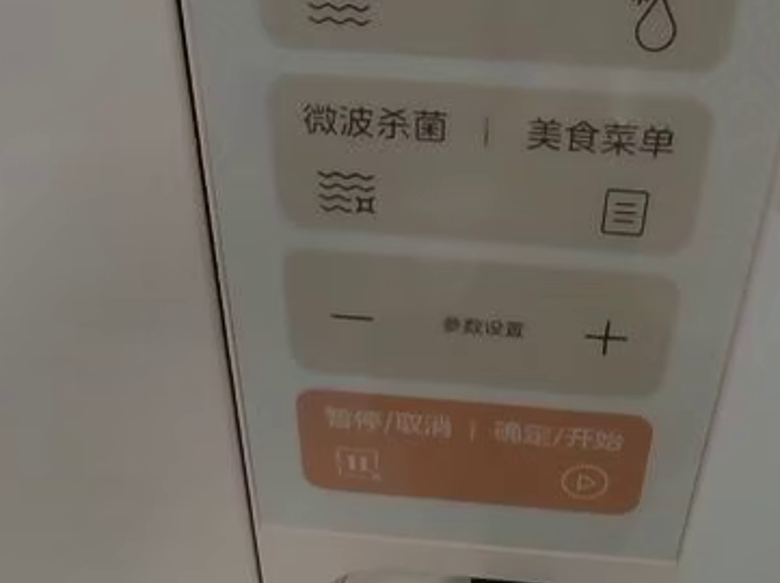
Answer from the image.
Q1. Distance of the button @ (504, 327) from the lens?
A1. 5.1 in

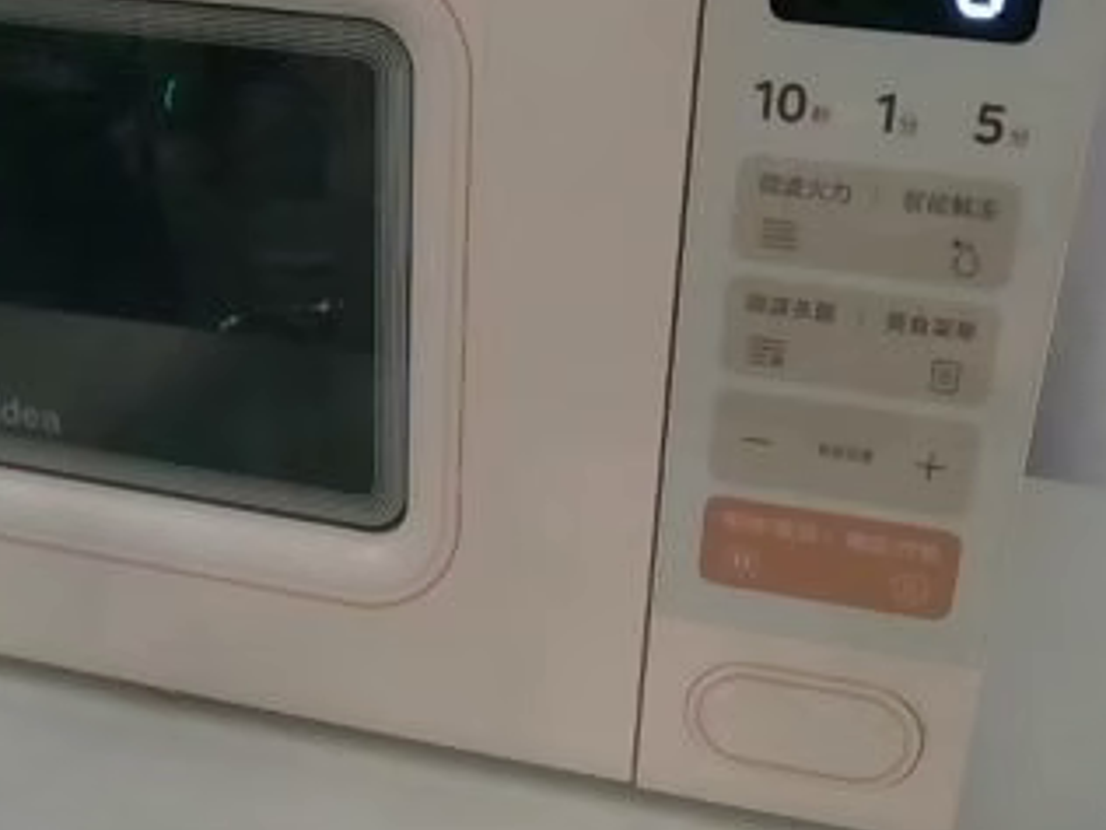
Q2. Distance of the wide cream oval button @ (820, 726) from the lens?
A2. 13.2 in

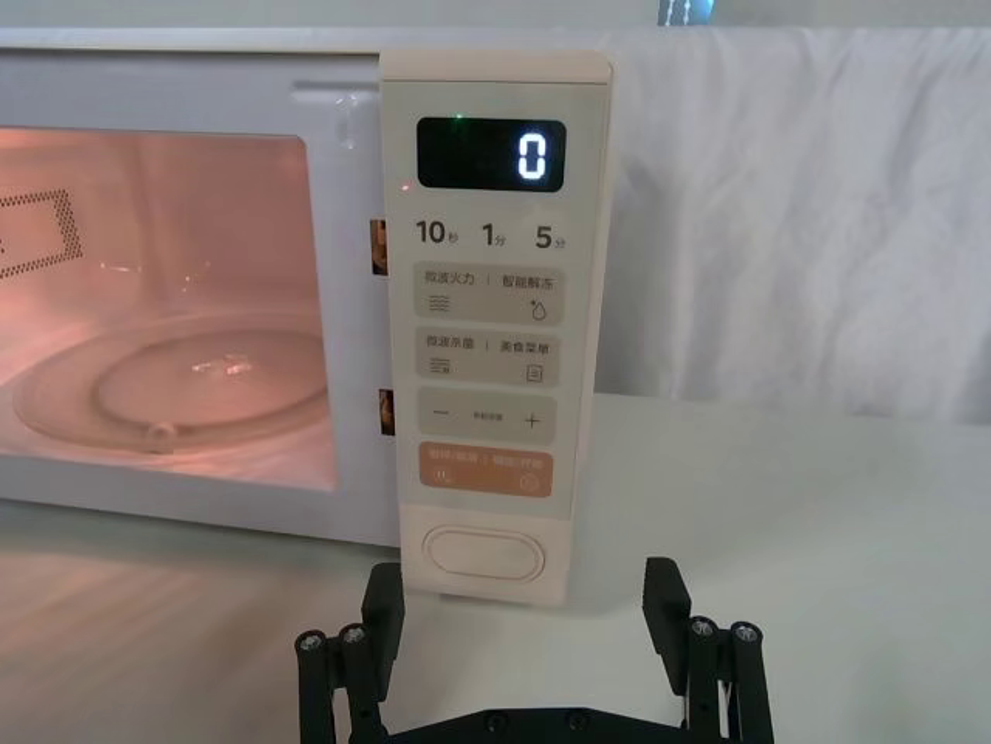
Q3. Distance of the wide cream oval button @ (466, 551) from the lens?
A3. 11.3 in

